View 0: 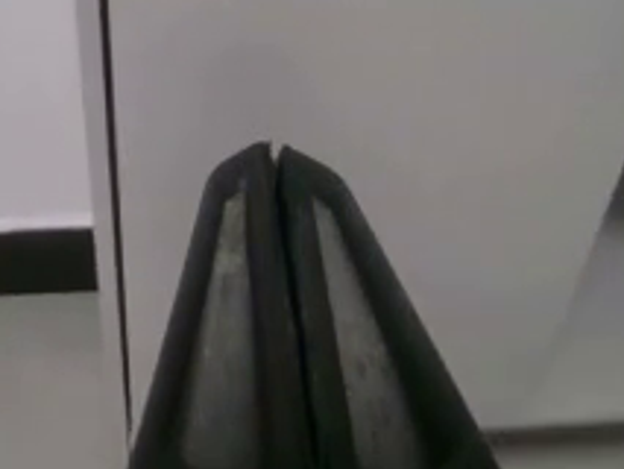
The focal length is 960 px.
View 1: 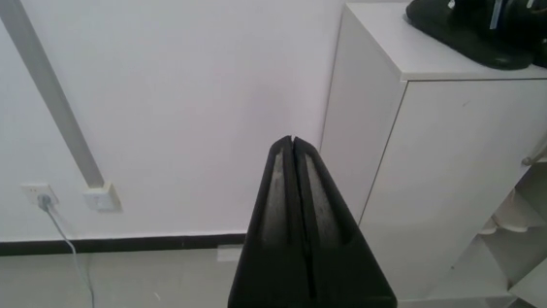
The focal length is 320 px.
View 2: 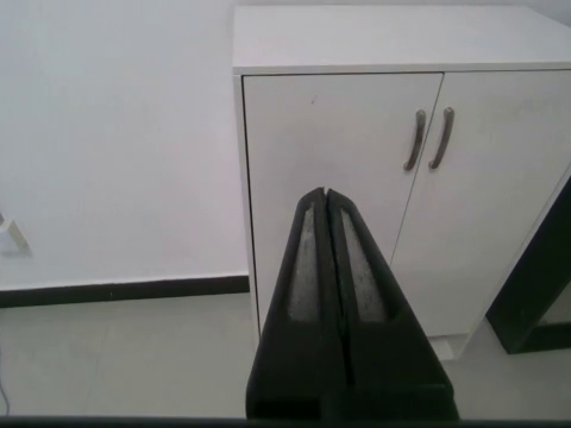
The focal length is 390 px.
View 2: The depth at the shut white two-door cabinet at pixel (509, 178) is 59.5 cm.
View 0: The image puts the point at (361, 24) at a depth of 38.9 cm.
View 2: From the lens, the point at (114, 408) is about 91.8 cm away.
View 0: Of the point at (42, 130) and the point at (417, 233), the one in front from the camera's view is the point at (417, 233).
